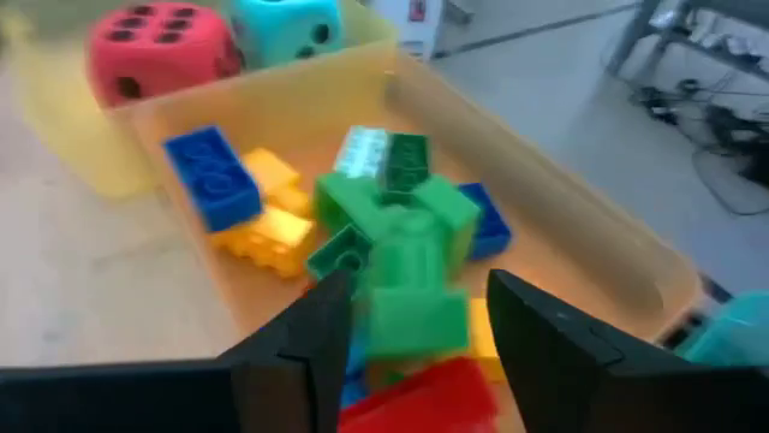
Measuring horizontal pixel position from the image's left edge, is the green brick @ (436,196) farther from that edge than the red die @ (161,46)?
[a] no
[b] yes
b
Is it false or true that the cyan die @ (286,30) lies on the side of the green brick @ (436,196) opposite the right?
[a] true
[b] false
a
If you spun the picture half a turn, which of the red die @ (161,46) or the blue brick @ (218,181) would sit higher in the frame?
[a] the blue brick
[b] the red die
a
